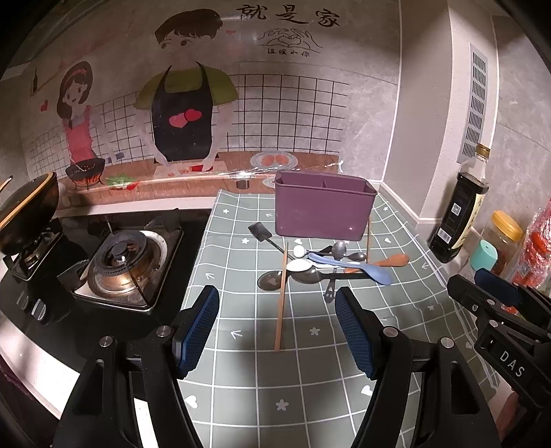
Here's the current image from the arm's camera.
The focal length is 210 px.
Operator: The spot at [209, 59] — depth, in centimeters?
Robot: approx. 34.3 cm
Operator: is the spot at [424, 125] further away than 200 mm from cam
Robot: yes
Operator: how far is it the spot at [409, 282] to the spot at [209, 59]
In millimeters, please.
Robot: approx. 619 mm
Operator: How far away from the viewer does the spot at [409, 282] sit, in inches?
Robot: approx. 12.6 in
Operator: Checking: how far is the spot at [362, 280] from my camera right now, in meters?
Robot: approx. 0.327 m
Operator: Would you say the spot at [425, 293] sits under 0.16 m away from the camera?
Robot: no
